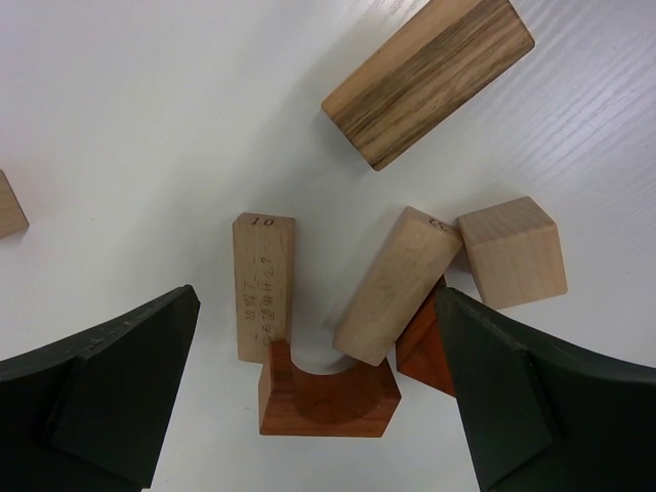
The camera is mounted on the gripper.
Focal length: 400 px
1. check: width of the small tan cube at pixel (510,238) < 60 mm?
yes
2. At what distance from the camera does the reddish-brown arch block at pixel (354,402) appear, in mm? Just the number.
189
